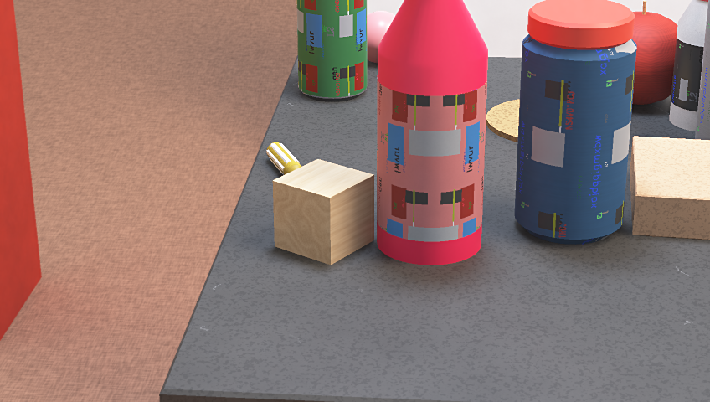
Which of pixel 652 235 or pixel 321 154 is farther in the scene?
pixel 321 154

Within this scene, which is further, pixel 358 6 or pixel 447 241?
pixel 358 6

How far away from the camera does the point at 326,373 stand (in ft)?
2.287

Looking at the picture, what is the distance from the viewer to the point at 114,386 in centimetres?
222.1

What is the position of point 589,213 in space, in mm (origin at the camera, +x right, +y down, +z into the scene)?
(137, 7, 820)

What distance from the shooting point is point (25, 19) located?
4143 millimetres

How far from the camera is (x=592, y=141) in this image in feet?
2.631

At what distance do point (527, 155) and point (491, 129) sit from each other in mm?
188

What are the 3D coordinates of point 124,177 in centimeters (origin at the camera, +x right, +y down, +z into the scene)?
(-49.7, -5.1, 302.0)

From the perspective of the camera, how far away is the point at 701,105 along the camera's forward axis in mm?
954

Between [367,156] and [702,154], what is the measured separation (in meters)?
0.225

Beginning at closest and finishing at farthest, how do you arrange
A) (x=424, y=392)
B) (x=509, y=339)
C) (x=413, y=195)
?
1. (x=424, y=392)
2. (x=509, y=339)
3. (x=413, y=195)

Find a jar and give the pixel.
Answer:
[574, 120]

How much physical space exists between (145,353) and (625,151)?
1.605 metres

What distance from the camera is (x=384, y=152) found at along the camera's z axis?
79.8 cm

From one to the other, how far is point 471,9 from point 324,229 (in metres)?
0.722

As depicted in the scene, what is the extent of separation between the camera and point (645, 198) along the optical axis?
0.834 m

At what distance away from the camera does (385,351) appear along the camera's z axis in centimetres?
71.7
